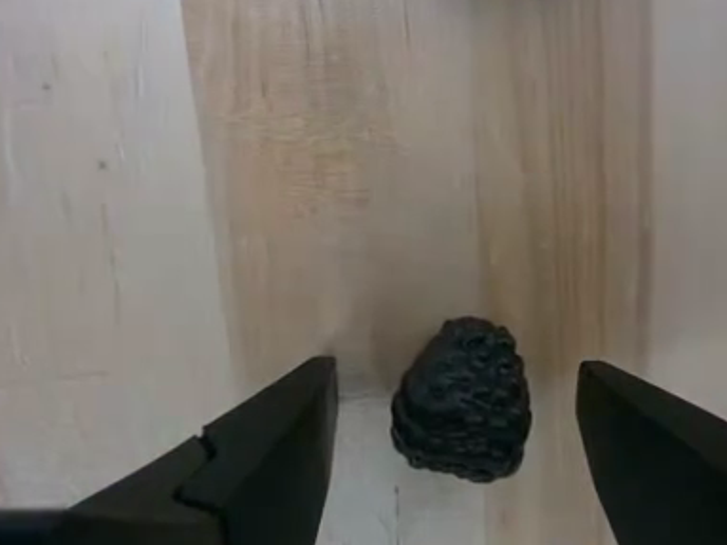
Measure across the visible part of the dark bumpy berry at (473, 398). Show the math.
True size ≈ 2.6 cm
Endpoints: (403, 382), (530, 412)
Apparent size = sqrt((530 - 403)^2 + (412 - 382)^2) = 130 px
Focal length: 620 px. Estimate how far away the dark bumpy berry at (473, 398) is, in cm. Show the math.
Depth = focal length * true size / apparent size = 620 * 2.6 / 130 = 12.4 cm
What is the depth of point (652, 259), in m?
0.146
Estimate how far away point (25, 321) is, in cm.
12.0
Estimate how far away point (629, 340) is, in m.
0.149
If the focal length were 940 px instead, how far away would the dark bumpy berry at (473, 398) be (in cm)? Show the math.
Depth = focal length * true size / apparent size = 940 * 2.6 / 130 = 18.8 cm
